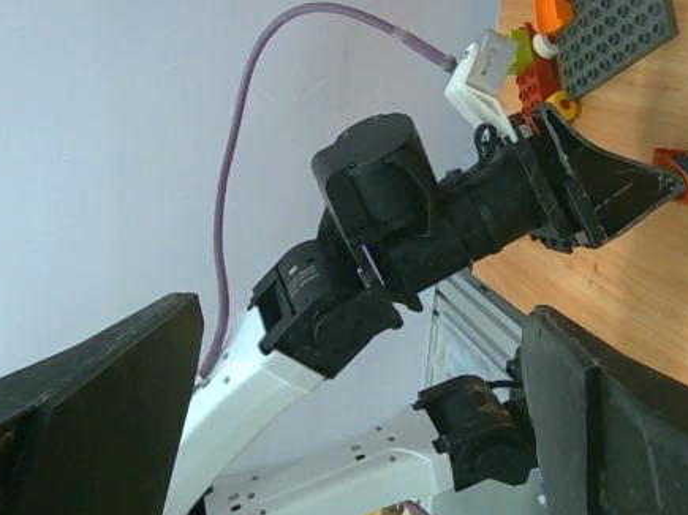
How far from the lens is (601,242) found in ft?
1.42

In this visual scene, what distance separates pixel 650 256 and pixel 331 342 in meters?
0.27

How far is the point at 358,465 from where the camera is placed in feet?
1.81

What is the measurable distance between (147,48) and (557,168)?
452mm

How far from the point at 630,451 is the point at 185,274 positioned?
74.8 centimetres

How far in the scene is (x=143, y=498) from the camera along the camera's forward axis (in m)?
0.12

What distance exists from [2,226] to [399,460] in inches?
18.62

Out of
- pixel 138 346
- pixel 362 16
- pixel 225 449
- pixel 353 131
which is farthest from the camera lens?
pixel 362 16

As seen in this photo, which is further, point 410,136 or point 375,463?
point 375,463

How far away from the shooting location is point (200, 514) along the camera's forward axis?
54.3 centimetres

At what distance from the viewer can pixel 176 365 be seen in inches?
5.29

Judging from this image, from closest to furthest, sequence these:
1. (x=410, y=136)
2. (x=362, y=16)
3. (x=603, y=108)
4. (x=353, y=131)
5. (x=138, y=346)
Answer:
1. (x=138, y=346)
2. (x=410, y=136)
3. (x=353, y=131)
4. (x=603, y=108)
5. (x=362, y=16)

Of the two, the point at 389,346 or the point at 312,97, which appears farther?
the point at 389,346

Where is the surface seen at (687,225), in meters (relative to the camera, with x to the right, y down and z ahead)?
(0.255, -0.024, 0.486)

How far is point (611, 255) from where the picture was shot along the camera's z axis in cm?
57.1

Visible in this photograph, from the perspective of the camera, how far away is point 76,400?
9.3cm

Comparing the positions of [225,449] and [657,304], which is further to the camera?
[657,304]

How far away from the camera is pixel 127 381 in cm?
10.9

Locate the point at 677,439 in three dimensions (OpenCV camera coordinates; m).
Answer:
(0.034, 0.018, 0.067)

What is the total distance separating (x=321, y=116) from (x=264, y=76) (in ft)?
0.26

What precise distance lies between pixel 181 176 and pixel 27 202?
0.511 feet

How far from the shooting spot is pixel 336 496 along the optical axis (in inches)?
21.50

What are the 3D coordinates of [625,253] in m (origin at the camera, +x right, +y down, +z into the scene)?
(0.236, -0.003, 0.553)
